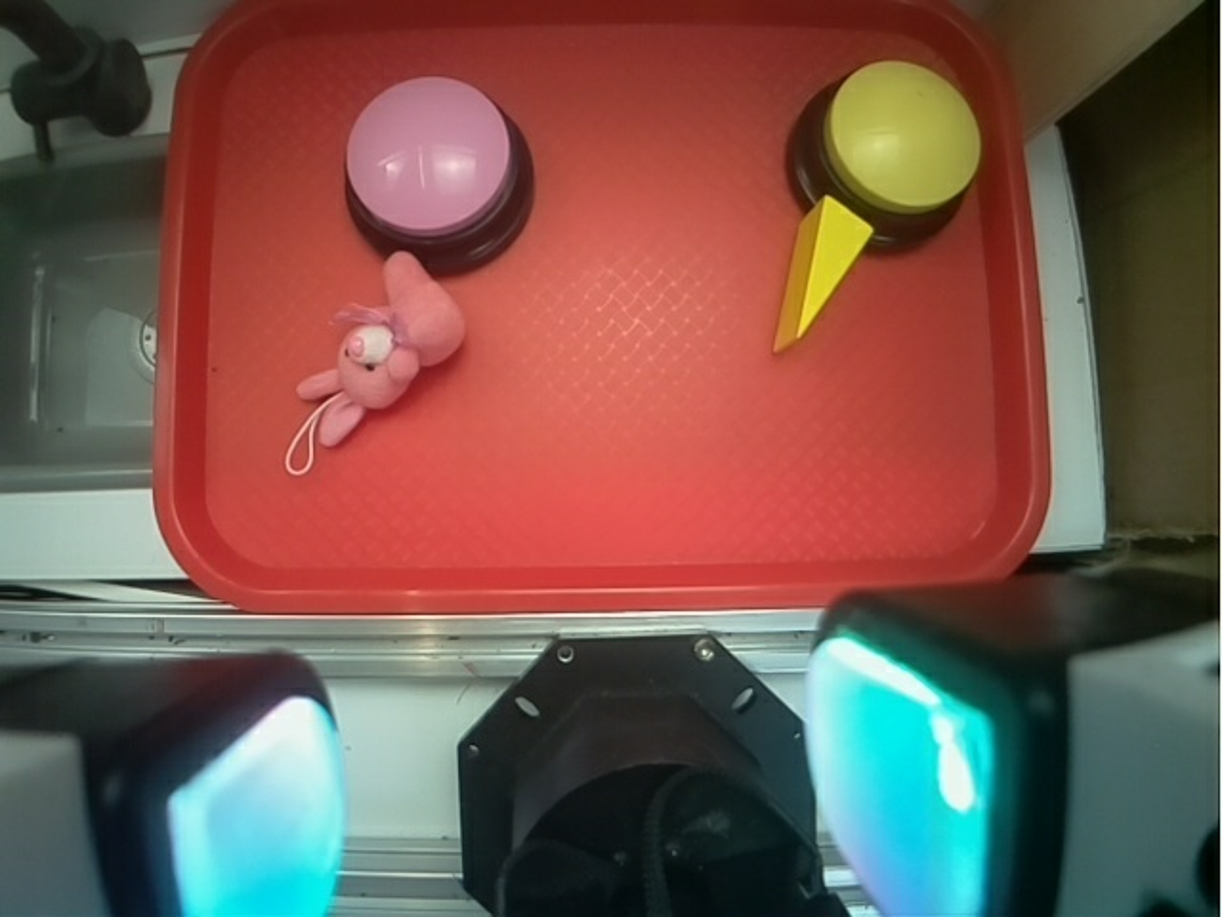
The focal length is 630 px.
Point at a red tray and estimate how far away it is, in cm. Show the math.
Location: (631, 480)
Edge pixels: (161, 306), (1037, 306)
Span in pixels = 1037 − 161 = 876 px
Actual span ≈ 41.9 cm
Depth = focal length × actual span ÷ span in pixels = 630 × 41.9 ÷ 876 = 30.1 cm
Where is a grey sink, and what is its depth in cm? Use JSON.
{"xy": [77, 344], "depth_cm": 29.8}
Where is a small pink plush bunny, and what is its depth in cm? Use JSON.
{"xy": [384, 352], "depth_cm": 27.5}
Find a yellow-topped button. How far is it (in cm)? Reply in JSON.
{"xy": [896, 140], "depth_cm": 26.7}
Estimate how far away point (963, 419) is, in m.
0.298
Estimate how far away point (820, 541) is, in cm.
29.5
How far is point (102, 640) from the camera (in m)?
0.290
